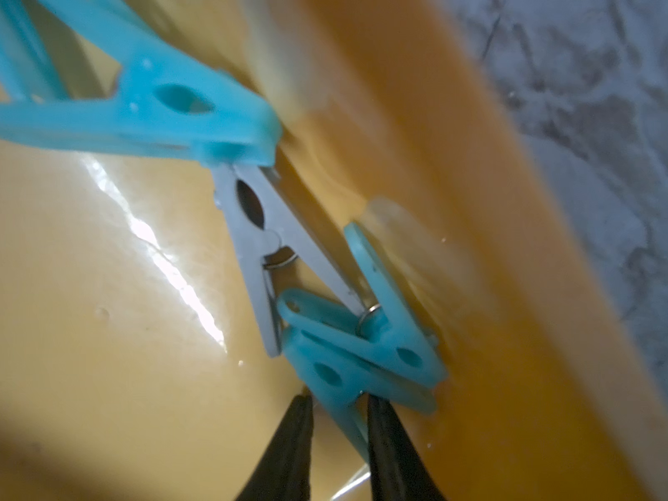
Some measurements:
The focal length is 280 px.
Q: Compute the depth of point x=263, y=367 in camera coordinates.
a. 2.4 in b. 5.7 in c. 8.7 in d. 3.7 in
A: d
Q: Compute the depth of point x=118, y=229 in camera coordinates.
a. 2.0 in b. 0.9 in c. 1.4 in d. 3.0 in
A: d
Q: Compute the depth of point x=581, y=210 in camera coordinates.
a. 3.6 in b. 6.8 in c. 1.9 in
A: a
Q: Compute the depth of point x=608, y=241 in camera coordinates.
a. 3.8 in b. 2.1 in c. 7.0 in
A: a
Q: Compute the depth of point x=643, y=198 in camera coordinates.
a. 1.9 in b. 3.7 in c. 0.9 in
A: b
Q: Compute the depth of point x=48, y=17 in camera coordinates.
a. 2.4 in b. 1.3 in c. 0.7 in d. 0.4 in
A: a
